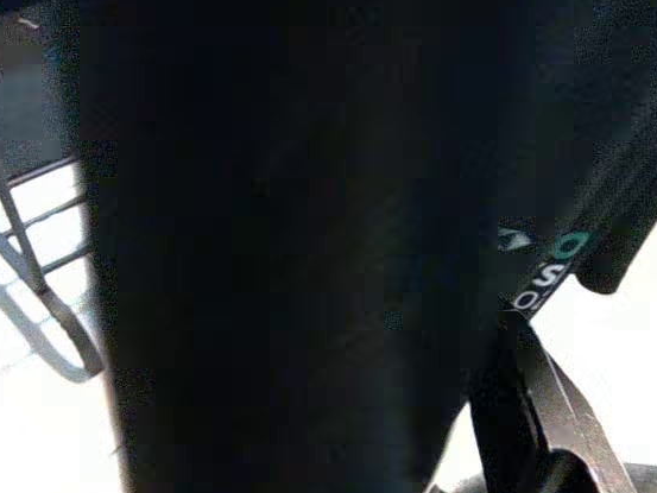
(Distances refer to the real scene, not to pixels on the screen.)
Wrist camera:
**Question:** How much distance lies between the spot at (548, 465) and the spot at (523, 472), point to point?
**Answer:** 0.4cm

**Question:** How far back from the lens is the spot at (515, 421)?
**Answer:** 7.7cm

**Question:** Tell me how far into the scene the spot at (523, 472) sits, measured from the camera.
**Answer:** 7.1cm

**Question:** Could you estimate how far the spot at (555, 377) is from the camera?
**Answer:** 7.5cm

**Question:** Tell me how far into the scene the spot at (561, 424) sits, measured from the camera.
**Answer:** 7.0cm

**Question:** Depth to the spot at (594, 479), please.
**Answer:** 6.3cm

